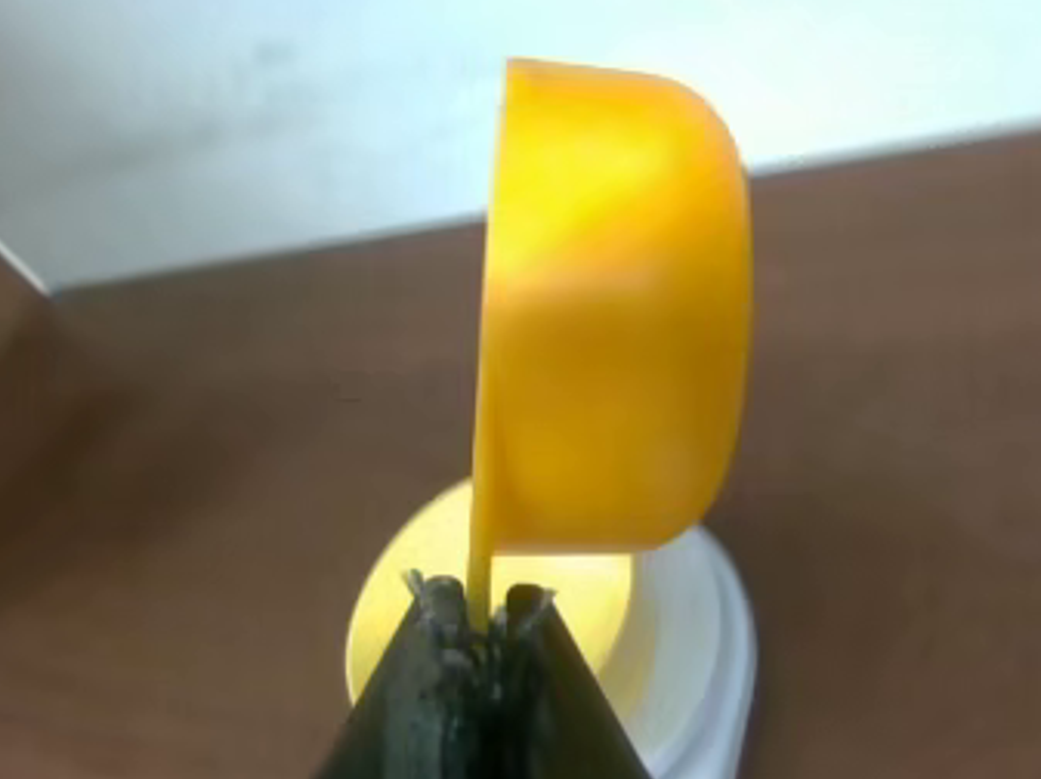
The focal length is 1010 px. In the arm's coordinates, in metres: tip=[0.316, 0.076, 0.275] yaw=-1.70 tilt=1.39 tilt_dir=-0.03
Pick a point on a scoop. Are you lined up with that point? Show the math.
Scoop: at (613, 301)
Going straight down, the gripper lands: below the picture
Error right in the picture ≈ 0.022 m
Error up in the picture ≈ 0.017 m
Picture right, in the arm's axes = (cos(yaw), sin(yaw)) = (cos(-1.70), sin(-1.70)) = (-0.129, -0.992)
Picture up, in the arm's axes = (-sin(yaw), cos(yaw)) = (0.992, -0.129)
Move = error right · picture right + error up · picture up = 0.022 · (-0.129, -0.992) + 0.017 · (0.992, -0.129) = (0.014, -0.024) m
Target = tip + move = (0.316, 0.076) + (0.014, -0.024) = (0.330, 0.052) m
Length of the move = √(0.014² + (-0.024)²) = 0.028 m
Lined up (within 0.02 m)? 0.028 ≥ 0.02, so no
